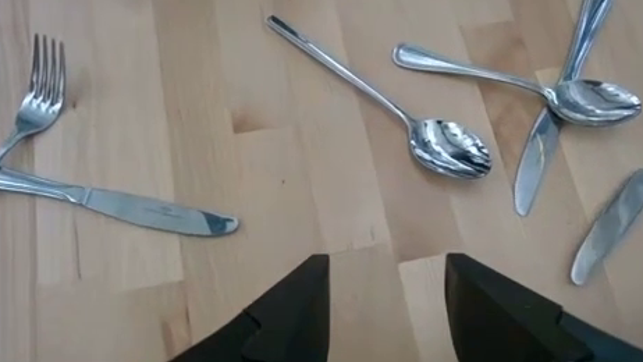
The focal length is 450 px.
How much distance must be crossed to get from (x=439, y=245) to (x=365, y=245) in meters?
0.051

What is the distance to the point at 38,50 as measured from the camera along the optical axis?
353 mm

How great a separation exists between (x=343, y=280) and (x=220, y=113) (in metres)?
0.150

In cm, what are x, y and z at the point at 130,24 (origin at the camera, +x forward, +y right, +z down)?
(36.1, -14.7, -12.0)

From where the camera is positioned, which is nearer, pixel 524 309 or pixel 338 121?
pixel 524 309

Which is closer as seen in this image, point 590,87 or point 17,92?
point 590,87

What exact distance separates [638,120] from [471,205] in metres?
0.150

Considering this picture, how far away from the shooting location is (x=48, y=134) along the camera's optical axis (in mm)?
335

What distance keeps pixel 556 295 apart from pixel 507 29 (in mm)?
207

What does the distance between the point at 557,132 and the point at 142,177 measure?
301 millimetres

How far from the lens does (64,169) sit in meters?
0.327

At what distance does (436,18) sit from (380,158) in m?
0.127

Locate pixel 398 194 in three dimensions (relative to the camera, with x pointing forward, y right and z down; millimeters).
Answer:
(316, 55, 9)

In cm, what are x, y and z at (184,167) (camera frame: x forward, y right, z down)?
(32.5, -9.6, -0.9)

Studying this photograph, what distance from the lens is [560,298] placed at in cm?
29.1

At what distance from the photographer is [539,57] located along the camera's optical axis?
1.134 feet

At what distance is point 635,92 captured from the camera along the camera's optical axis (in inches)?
13.19

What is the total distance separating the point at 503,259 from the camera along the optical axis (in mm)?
300

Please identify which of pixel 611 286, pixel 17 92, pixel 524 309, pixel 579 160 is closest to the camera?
pixel 524 309

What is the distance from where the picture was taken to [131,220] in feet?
1.027

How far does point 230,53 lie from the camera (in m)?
0.351

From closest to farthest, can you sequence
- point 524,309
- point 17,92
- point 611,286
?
point 524,309, point 611,286, point 17,92

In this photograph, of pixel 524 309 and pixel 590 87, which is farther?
pixel 590 87
